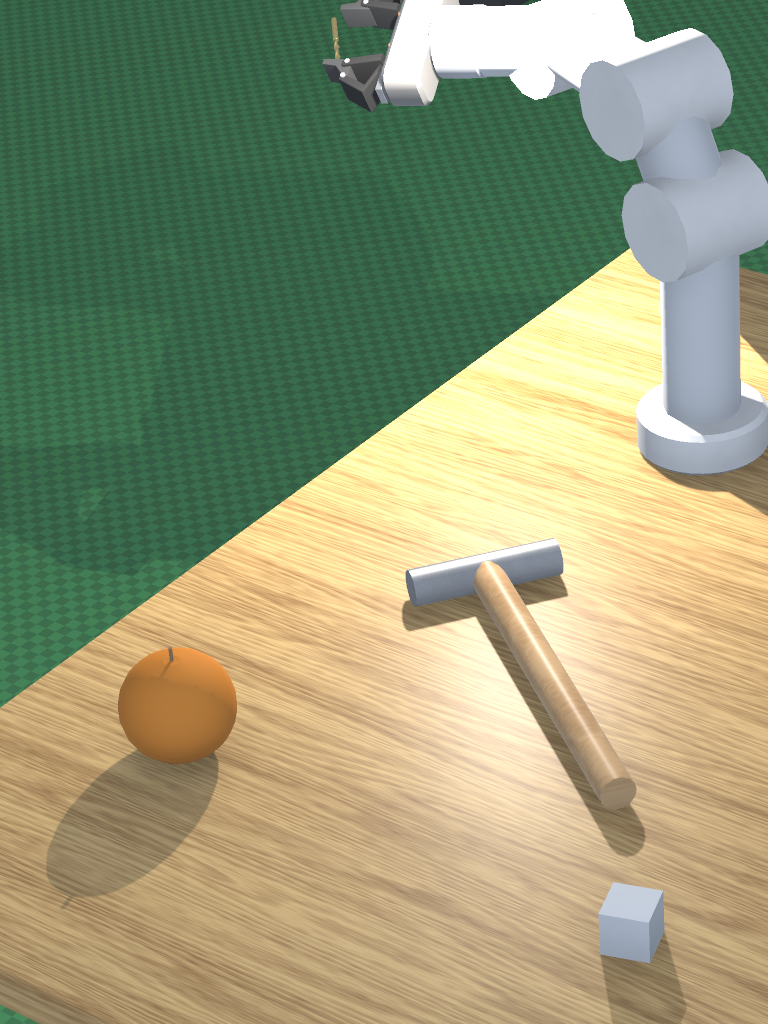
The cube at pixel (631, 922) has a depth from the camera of 1.8 metres.
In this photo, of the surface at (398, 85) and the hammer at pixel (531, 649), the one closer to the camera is the hammer at pixel (531, 649).
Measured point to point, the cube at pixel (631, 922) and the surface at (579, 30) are 0.8 metres apart.
